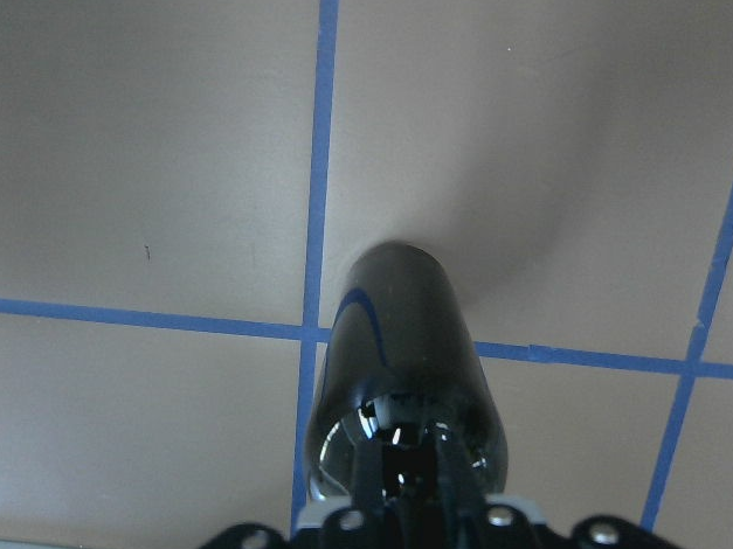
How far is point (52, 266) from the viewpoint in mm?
340

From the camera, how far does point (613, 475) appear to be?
1.180ft

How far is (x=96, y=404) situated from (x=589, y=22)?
0.382m

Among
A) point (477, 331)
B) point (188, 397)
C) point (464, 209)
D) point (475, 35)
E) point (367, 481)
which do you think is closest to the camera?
point (367, 481)

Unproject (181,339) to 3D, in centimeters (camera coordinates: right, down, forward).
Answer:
(-11.9, 4.2, 34.9)

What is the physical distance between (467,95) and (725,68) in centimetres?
13.9

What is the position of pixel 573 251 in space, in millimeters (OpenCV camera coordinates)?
(123, -14, 318)

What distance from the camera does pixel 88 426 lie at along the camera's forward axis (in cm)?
37.2

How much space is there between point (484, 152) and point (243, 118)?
138mm

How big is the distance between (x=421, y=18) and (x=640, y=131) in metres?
0.136

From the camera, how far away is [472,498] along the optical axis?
0.123 m

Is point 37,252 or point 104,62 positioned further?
point 37,252

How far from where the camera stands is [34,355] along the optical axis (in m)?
0.358

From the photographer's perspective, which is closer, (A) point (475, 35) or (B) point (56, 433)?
(A) point (475, 35)

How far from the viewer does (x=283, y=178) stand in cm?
31.6

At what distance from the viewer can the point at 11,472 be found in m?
0.386

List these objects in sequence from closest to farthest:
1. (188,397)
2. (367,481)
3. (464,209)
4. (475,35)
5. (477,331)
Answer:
(367,481) → (475,35) → (464,209) → (477,331) → (188,397)

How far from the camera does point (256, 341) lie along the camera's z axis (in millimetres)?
346

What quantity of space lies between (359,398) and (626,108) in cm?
23.1

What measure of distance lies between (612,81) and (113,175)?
28.8cm

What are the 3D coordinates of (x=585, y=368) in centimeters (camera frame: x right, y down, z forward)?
(13.8, 5.9, 33.9)

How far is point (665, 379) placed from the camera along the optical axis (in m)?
0.338

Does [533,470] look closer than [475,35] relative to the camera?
No
